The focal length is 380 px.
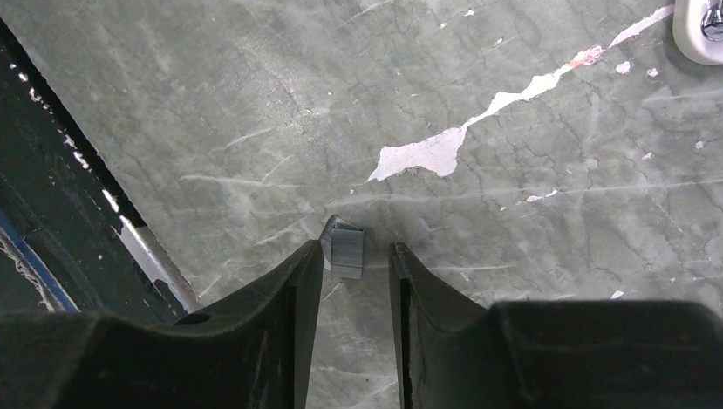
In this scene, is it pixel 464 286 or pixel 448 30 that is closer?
pixel 448 30

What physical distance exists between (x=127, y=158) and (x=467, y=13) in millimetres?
150

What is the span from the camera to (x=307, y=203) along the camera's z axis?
6.09 inches

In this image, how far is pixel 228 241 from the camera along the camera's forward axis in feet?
0.551

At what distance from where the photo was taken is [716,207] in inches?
4.88

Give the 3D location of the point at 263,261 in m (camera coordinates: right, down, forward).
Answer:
(-0.043, 0.025, 0.167)

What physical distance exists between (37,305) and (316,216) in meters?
0.159

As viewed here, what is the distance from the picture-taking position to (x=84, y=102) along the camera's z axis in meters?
0.163

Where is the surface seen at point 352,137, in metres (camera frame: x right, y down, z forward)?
(-0.003, -0.025, 0.143)

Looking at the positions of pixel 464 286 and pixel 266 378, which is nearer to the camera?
pixel 266 378

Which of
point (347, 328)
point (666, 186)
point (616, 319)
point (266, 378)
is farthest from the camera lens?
point (347, 328)

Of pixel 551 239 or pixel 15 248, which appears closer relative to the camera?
pixel 551 239

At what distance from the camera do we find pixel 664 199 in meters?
0.127

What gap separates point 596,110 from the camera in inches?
4.86

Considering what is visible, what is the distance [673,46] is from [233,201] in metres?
0.166

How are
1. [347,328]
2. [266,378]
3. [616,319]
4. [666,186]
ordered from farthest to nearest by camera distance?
[347,328], [666,186], [266,378], [616,319]

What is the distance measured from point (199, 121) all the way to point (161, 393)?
0.430 ft

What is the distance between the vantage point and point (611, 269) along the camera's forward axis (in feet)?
0.449

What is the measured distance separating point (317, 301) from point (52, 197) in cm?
14.2

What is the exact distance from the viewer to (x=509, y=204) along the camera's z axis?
138 millimetres

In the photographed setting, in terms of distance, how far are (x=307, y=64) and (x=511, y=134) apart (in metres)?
0.078

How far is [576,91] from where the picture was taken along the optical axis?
12.3cm

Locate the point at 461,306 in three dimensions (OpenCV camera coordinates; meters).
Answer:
(0.021, 0.022, 0.080)
